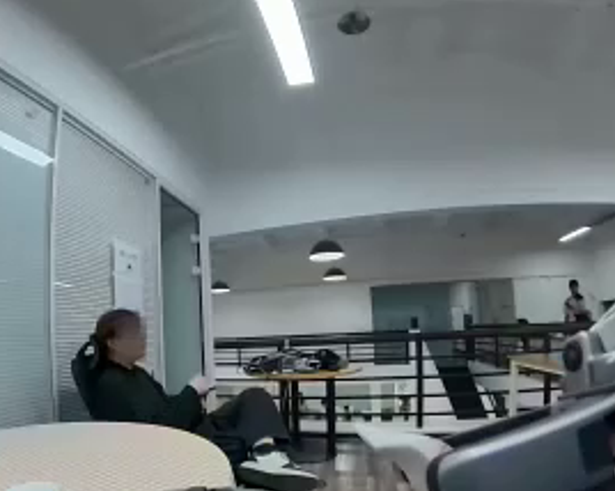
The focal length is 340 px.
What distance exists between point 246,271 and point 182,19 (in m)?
3.671

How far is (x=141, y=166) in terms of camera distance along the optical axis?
2367mm

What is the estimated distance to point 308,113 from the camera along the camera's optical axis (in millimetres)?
3673

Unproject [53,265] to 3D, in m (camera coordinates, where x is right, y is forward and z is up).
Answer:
(-1.199, 1.378, -0.047)

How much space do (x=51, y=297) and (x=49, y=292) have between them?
0.083 ft

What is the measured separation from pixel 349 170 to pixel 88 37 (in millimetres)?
2482

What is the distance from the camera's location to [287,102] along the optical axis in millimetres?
3728

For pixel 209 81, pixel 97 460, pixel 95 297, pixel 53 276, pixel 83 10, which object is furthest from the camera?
pixel 209 81

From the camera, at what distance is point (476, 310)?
18.415ft

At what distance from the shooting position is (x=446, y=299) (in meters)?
5.668

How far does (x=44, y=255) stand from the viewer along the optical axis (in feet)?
4.397

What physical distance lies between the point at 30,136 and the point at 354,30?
193.5 cm

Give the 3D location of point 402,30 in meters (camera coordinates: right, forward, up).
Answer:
(0.884, 2.976, 1.836)

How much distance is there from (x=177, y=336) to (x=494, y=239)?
198.40 inches

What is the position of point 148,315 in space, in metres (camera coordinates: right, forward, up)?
(-1.075, 2.162, -0.460)

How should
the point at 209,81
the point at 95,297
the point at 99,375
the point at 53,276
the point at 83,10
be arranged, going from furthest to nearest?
the point at 209,81
the point at 83,10
the point at 95,297
the point at 53,276
the point at 99,375

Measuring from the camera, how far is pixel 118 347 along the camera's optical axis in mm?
1332

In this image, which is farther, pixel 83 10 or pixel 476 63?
pixel 476 63

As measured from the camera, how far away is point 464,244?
5.651 metres

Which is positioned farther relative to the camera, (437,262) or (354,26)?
(437,262)

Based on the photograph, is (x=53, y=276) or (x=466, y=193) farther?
(x=466, y=193)

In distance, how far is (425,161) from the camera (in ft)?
11.365

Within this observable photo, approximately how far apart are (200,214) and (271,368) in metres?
1.734
